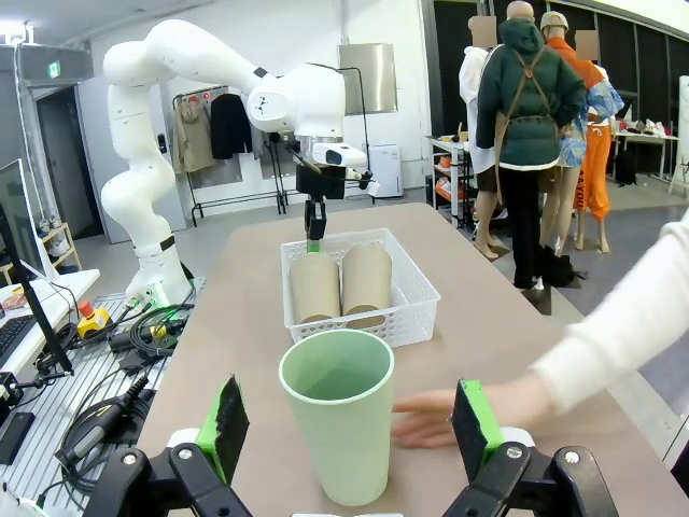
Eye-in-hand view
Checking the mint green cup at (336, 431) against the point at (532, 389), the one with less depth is the mint green cup at (336, 431).
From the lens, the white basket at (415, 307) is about fifty-one centimetres away.
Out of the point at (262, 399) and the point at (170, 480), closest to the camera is the point at (170, 480).
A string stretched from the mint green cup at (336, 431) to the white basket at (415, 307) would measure twenty-seven centimetres.
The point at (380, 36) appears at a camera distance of three hundred fifty centimetres.
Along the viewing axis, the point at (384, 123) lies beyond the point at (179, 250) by fifty-four centimetres.
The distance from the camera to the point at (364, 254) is sixty-one centimetres.
